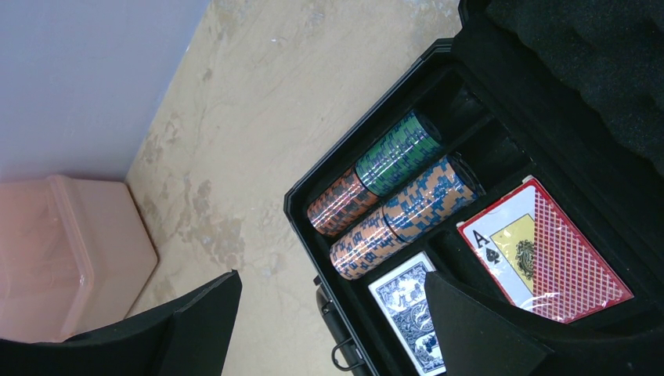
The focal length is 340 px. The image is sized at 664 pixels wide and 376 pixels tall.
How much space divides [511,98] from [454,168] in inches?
2.36

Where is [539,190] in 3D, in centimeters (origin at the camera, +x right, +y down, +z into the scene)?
(13.5, -0.1, 22.7)

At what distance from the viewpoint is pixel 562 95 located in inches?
7.57

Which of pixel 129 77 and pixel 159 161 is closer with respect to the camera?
pixel 129 77

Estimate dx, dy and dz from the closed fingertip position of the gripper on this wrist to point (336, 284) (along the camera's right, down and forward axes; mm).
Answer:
(1, 49, 165)

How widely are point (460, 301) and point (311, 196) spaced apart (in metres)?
0.236

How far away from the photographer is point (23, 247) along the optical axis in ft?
1.534

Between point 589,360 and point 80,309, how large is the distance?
2.188 feet

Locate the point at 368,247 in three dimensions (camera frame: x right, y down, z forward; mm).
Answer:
(26, 47, 287)

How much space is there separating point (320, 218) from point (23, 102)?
45.3 cm

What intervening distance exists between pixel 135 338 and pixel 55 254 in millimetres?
557

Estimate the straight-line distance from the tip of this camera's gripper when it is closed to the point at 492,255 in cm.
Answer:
15.3

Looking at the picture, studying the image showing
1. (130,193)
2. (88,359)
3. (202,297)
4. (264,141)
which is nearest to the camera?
(88,359)

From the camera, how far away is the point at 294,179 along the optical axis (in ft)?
1.297

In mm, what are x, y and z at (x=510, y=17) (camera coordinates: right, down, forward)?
(103, -104, 199)

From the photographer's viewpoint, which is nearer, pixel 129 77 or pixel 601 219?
pixel 601 219

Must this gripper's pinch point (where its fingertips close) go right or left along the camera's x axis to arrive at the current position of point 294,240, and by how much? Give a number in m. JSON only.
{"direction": "left", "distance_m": 0.049}

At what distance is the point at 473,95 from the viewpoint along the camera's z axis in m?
0.263

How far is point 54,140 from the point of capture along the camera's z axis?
51.8cm

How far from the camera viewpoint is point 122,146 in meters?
0.596

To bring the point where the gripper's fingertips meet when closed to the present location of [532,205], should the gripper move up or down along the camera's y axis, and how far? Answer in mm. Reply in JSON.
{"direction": "up", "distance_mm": 27}

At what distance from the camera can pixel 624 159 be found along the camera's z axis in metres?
0.180

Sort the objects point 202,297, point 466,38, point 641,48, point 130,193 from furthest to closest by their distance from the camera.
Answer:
point 130,193 → point 466,38 → point 641,48 → point 202,297

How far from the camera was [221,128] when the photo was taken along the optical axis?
1.541 feet

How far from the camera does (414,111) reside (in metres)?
0.263

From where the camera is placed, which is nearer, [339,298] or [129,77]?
[339,298]

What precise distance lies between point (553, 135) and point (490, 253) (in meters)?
0.097
